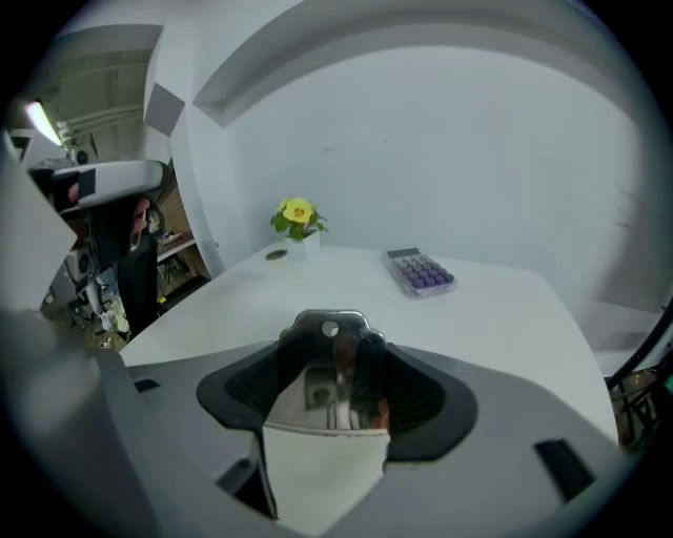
Operator: Locate the calculator and estimate the distance from the camera (mm).
Robot: <422, 270>, 261 millimetres
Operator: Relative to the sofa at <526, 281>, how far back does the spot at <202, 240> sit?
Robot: This photo doesn't show any sofa.
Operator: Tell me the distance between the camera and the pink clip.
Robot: The camera can't see the pink clip from here.
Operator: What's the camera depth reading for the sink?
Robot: No sink in view, so I can't say.
Operator: From the camera, how far is the spot at <452, 318>?
Robot: 198 millimetres
